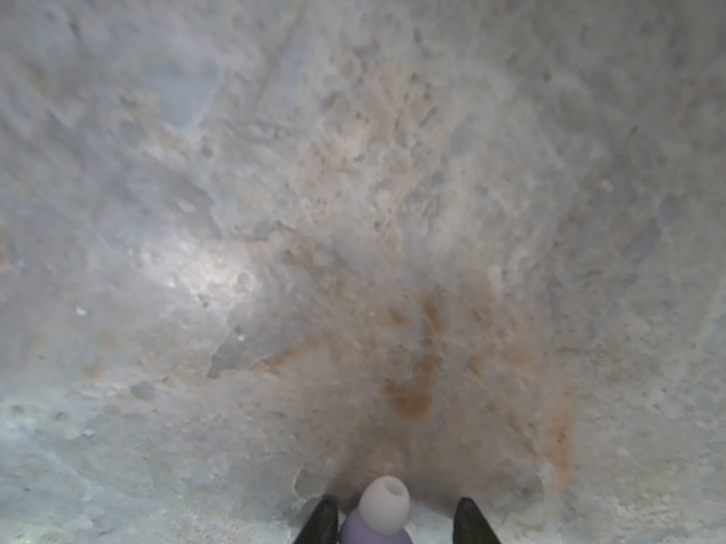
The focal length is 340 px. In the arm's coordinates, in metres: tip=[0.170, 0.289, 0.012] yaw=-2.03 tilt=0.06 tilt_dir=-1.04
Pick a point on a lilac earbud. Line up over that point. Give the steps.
Lilac earbud: at (374, 541)
Where the gripper would land: (385, 521)
Error right in the image: about -0.003 m
Error up in the image: about 0.001 m
Image right, in the arm's axes = (cos(yaw), sin(yaw)) = (cos(-2.03), sin(-2.03)) = (-0.443, -0.896)
Image up, in the arm's axes = (-sin(yaw), cos(yaw)) = (0.896, -0.443)
Move = error right * image right + error up * image up = -0.003 * (-0.443, -0.896) + 0.001 * (0.896, -0.443) = (0.002, 0.002) m
New position = tip + move = (0.170, 0.289) + (0.002, 0.002) = (0.172, 0.291) m
Distance to move = sqrt(0.002^2 + 0.002^2) = 0.003 m
Lined up before the move (within 0.02 m)? 0.003 < 0.02, so yes
